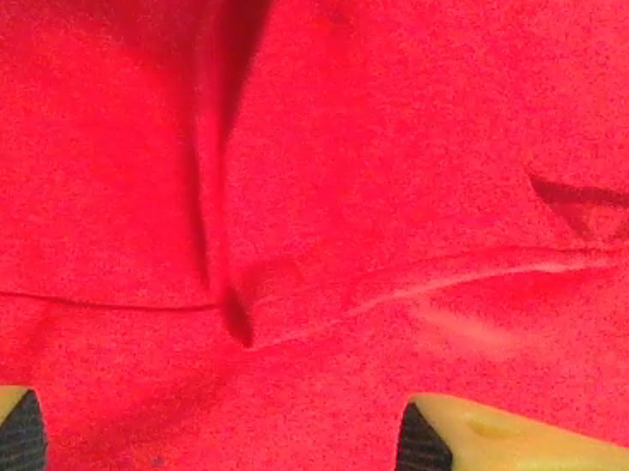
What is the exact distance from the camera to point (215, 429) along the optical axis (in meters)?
0.165

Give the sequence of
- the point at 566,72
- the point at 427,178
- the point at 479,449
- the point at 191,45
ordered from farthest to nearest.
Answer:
the point at 566,72, the point at 427,178, the point at 191,45, the point at 479,449

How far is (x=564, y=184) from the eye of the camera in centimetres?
21.1

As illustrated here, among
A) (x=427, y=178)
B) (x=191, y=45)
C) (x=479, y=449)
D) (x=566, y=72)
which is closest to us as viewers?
(x=479, y=449)

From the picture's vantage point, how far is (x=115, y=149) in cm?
14.4

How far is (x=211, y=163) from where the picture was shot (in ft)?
0.500

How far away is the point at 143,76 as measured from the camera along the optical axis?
0.468ft

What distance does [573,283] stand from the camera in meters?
0.211

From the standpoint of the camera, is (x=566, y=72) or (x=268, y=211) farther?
(x=566, y=72)

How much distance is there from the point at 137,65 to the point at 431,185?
7.8cm

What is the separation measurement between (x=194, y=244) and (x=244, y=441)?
0.167ft

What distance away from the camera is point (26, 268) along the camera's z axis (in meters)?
0.138

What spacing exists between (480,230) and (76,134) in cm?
10.2

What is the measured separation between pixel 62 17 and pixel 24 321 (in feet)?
0.218

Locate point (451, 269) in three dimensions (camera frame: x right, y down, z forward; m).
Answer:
(0.033, 0.008, 0.173)

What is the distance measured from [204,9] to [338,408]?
10.7cm

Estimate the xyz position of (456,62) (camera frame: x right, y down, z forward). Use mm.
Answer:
(36, -45, 179)

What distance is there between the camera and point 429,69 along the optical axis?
0.172 metres

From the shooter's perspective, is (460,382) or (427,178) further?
(460,382)

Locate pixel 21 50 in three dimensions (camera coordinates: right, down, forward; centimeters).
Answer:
(-6.0, -3.8, 13.0)

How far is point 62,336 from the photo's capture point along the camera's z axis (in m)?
0.146

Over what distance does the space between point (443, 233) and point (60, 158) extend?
0.094 m

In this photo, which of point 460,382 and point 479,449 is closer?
point 479,449
